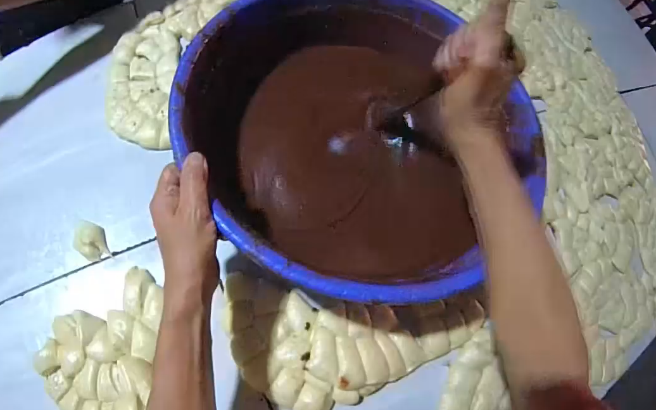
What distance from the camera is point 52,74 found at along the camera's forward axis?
1.712 feet

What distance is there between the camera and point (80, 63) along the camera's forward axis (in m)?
0.531

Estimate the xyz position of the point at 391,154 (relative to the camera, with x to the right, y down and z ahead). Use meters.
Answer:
(0.083, -0.067, 0.500)

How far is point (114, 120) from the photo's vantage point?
495 millimetres

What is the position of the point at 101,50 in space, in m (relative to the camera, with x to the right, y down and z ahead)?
(-0.371, -0.273, 0.540)

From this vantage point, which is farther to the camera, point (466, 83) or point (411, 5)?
point (411, 5)

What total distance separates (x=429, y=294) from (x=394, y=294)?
0.032m

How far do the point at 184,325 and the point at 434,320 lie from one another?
0.305 m

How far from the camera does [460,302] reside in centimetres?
46.6

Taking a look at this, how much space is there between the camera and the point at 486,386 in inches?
17.07

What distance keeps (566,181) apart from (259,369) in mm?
562

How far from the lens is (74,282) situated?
1.356 feet

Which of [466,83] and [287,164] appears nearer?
[466,83]

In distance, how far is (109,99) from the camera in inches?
20.09

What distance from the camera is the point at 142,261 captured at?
0.441m

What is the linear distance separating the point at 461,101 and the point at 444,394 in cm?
34.6

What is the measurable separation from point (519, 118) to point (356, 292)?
1.002 ft

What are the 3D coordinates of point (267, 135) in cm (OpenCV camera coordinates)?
(-7.3, -8.7, 47.5)

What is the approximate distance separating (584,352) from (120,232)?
0.526 metres

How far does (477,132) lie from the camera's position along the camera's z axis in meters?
0.296
